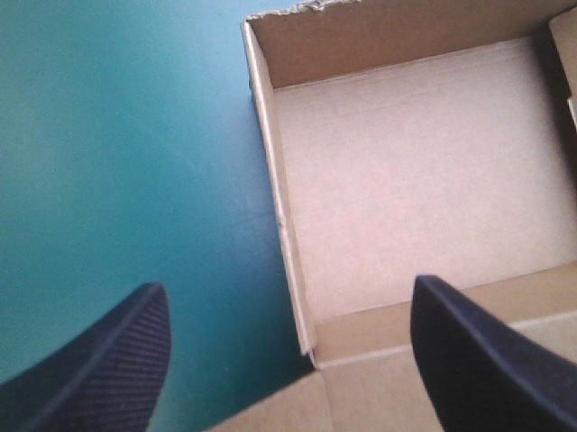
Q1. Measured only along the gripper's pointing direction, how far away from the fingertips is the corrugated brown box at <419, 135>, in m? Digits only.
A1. 0.231

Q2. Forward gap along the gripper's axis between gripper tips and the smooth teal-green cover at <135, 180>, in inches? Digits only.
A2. 8.5

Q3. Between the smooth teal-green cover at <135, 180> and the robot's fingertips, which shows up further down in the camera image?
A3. The robot's fingertips.

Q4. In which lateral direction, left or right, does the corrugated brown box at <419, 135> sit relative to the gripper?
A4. right

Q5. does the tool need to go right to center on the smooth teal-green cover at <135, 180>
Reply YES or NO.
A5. NO.

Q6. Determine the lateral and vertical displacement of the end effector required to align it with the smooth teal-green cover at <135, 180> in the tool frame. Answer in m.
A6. left by 0.111, down by 0.037

